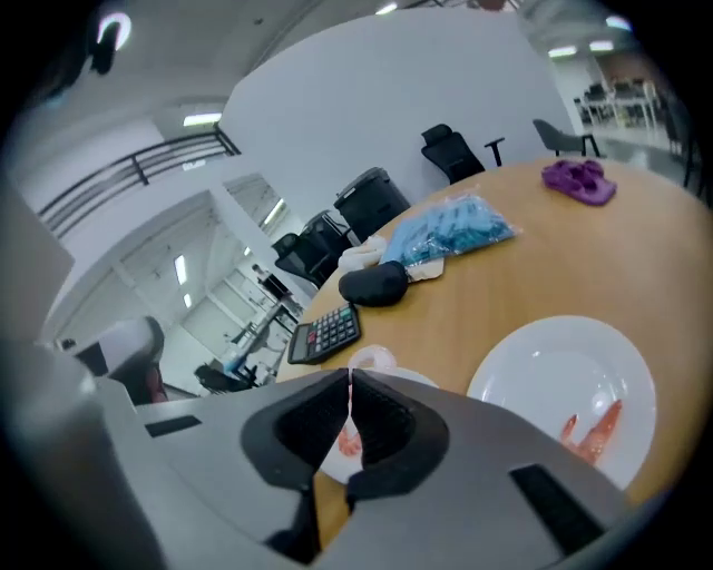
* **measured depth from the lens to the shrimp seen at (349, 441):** 0.5ft
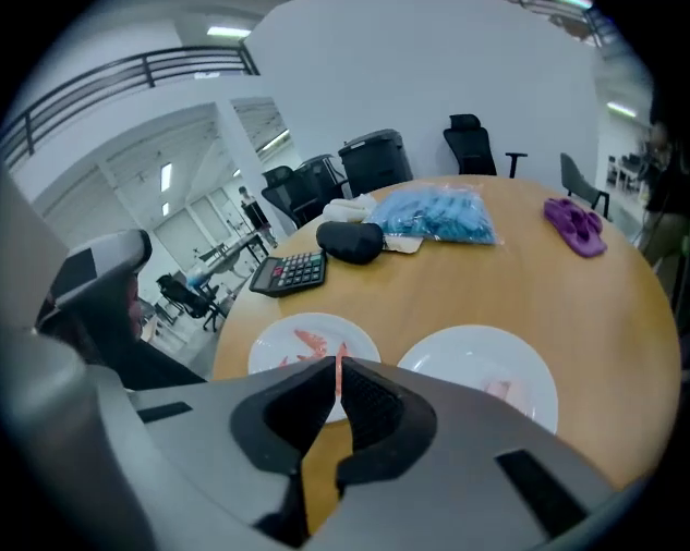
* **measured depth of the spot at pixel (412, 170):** 5.4ft
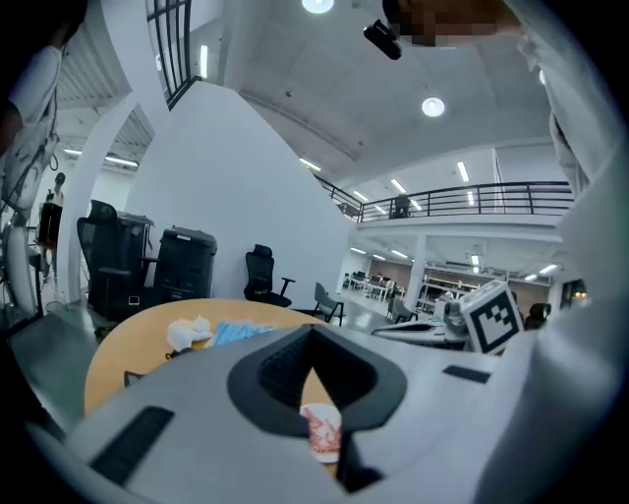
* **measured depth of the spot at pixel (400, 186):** 15.2ft
